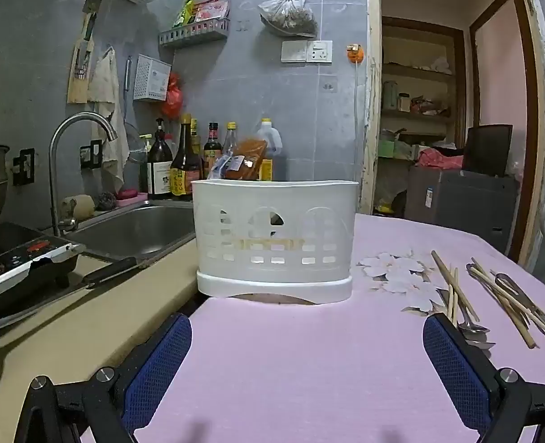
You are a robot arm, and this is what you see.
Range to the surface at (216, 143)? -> Approx. 916 millimeters.
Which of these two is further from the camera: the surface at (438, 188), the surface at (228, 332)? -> The surface at (438, 188).
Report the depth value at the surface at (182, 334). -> Approx. 100 millimeters.
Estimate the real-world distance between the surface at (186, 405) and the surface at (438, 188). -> Approx. 1284 millimeters.
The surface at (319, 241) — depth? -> Approx. 278 millimeters.
